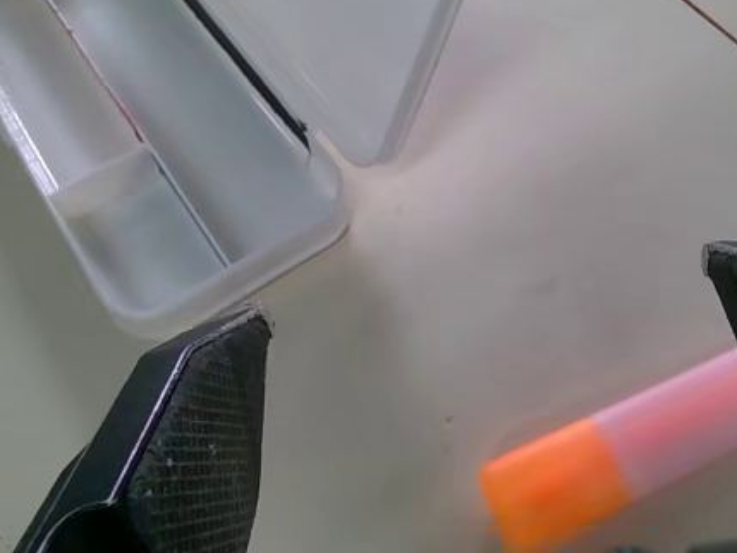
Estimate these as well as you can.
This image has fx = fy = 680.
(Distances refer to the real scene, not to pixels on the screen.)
(1) How far is the spot at column 536, row 382 from the spot at column 621, row 313? Reply in plain English.
Solution: I get 3.9 cm.
(2) the depth at the spot at column 14, row 371? Reply in plain English.
Solution: About 21.4 cm.
(3) How far does the spot at column 258, row 126 lie from the point of view of this shot? Reply in plain English.
Solution: The camera is 25.3 cm from the spot at column 258, row 126.
(4) Which is nearer to us in this shot, the spot at column 617, row 392 or the spot at column 91, row 47? Reply in plain English.
Solution: That's the spot at column 617, row 392.
